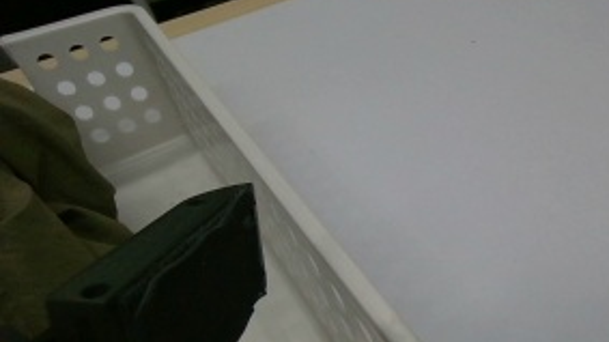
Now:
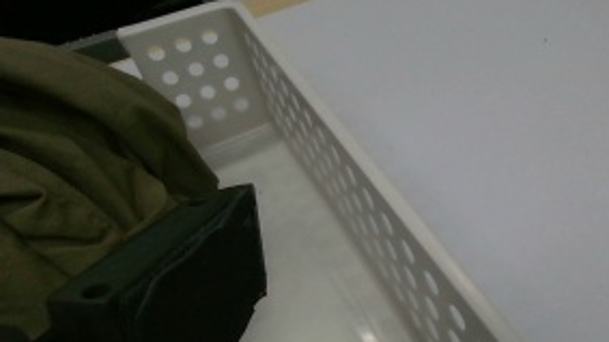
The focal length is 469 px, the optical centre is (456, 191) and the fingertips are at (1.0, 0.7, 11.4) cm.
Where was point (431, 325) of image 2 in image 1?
out of view
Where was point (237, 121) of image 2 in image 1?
[149, 133]
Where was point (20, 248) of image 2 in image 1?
out of view
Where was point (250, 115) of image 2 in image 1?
[163, 126]
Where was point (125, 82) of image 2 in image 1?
[13, 94]
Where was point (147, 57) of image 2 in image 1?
[37, 66]
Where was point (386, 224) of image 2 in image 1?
[292, 239]
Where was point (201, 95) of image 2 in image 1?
[104, 106]
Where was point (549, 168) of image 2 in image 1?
[480, 168]
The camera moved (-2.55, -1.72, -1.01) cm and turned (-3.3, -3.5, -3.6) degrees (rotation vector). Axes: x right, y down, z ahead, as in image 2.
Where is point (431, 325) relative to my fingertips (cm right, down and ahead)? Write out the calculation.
Match in image 1: out of view, so can't triangulate
Estimated depth ~ 17.0 cm
Right of the camera = (x - centre x) * depth / focal length = (431 - 456) * 17.0 / 469 = -0.9 cm
Down from the camera = (y - centre y) * depth / focal length = (325 - 191) * 17.0 / 469 = 4.9 cm
Offset = (right, down, depth) - fingertips = (-0.9, 4.9, 17.0) - (1.0, 0.7, 11.4) = (-1.9, 4.2, 5.6) cm
Would the fingertips close on that exact spot? no
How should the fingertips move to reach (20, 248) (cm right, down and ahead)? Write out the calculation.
Match in image 1: out of view, so can't triangulate
Estimated depth ~ 14.5 cm
Right of the camera = (x - centre x) * depth / focal length = (20 - 456) * 14.5 / 469 = -13.5 cm
Down from the camera = (y - centre y) * depth / focal length = (248 - 191) * 14.5 / 469 = 1.8 cm
Offset = (right, down, depth) - fingertips = (-13.5, 1.8, 14.5) - (1.0, 0.7, 11.4) = (-14.5, 1.1, 3.1) cm
Would the fingertips close on that exact spot? no
